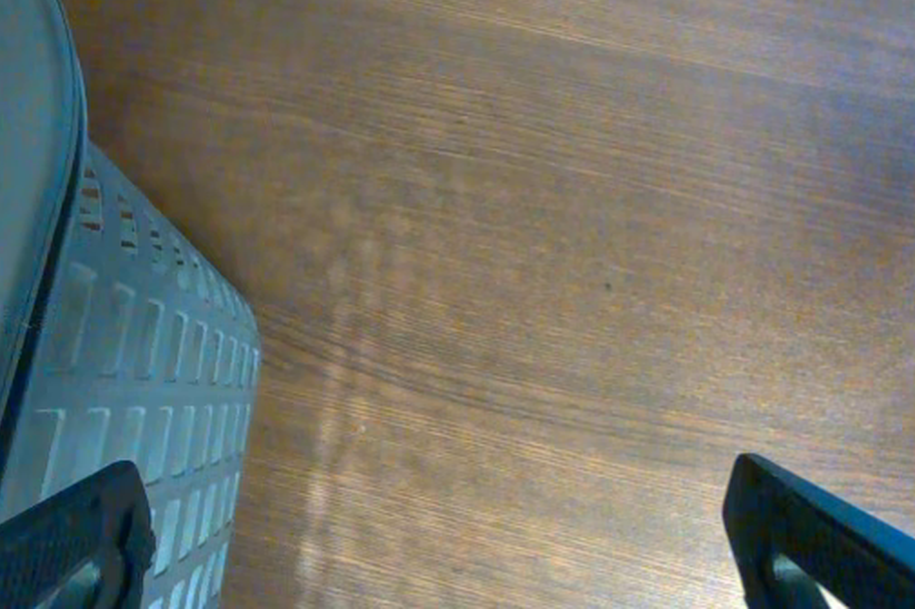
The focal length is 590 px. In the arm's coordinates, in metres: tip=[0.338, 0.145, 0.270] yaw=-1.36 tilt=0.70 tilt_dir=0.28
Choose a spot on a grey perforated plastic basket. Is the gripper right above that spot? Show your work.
Grey perforated plastic basket: pixel (33, 347)
Going straight down, the gripper lands at: (463, 445)
Gap right in the image ≈ -0.085 m
Gap up in the image ≈ 0.026 m
Image right, in the arm's axes = (cos(yaw), sin(yaw)) = (cos(-1.36), sin(-1.36)) = (0.209, -0.978)
Image up, in the arm's axes = (-sin(yaw), cos(yaw)) = (0.978, 0.209)
Move = gap right × image right + gap up × image up = -0.085 × (0.209, -0.978) + 0.026 × (0.978, 0.209) = (0.008, 0.089) m
Goal = tip + move = (0.338, 0.145) + (0.008, 0.089) = (0.346, 0.234) m
Distance to move = √(0.008² + 0.089²) = 0.089 m
Lined up (within 0.02 m)? 0.089 ≥ 0.02, so no
